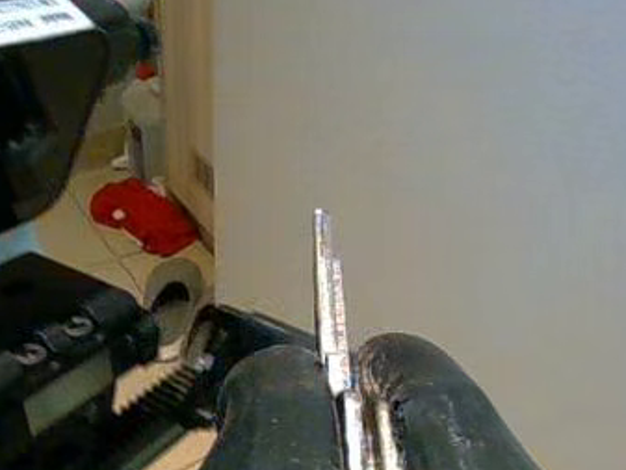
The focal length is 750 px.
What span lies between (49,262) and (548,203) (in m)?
0.388

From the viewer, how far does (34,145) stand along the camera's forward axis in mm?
126

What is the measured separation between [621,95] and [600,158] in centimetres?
3.8

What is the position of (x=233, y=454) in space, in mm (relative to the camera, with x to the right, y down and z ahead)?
(-7, 20, 68)

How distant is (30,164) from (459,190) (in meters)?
0.447

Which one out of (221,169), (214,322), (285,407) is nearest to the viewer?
(285,407)

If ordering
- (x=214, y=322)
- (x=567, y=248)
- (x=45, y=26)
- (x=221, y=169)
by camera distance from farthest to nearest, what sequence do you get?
(x=221, y=169)
(x=567, y=248)
(x=214, y=322)
(x=45, y=26)

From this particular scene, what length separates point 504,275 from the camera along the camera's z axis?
52.7 cm

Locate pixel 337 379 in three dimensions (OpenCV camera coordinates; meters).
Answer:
(0.003, 0.017, 0.089)

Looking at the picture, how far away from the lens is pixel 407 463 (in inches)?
2.73

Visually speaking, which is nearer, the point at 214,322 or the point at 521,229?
the point at 214,322

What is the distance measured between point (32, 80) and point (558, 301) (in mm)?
430

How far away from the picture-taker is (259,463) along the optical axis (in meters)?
0.066

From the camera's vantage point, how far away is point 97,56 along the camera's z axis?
0.122m

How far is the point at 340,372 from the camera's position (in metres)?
0.092

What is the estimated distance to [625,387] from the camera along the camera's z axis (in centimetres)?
45.3

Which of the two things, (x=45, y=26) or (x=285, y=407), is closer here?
(x=285, y=407)

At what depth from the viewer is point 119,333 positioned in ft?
0.447

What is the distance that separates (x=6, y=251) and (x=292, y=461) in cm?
10.1

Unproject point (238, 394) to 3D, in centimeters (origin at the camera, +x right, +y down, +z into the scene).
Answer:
(-0.8, 1.7, 7.9)

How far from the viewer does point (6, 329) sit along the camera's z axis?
127 millimetres
